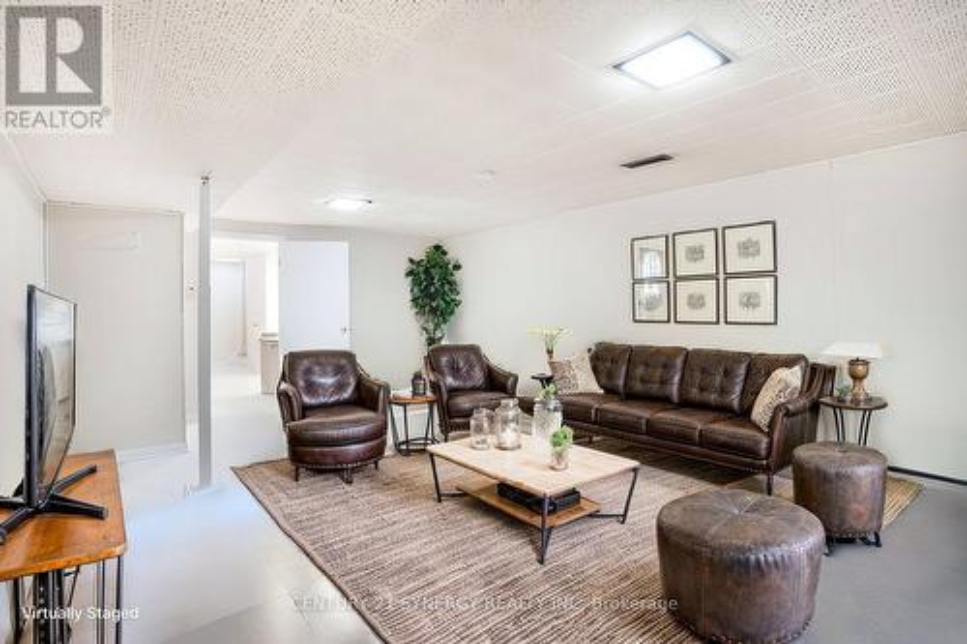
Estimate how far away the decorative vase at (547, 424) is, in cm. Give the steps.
Endpoints: (547, 394), (547, 448)
Physical size ≈ 33.9 cm
Size in pixels = 448 − 394 = 54 px
Focal length ≈ 520 px
Distance = focal length × physical size ÷ size in pixels = 520 × 33.9 ÷ 54 = 326.4 cm
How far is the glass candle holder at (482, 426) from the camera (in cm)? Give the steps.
Endpoints: (481, 408), (481, 449)
Physical size ≈ 26.6 cm
Size in pixels = 449 − 408 = 41 px
Distance = focal length × physical size ÷ size in pixels = 520 × 26.6 ÷ 41 = 337.4 cm
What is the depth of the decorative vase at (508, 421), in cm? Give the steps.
Endpoints: (507, 398), (508, 450)
Physical size ≈ 32.7 cm
Size in pixels = √((508 − 507)² + (450 − 398)²) = 52 px
Distance = focal length × physical size ÷ size in pixels = 520 × 32.7 ÷ 52 = 327.0 cm
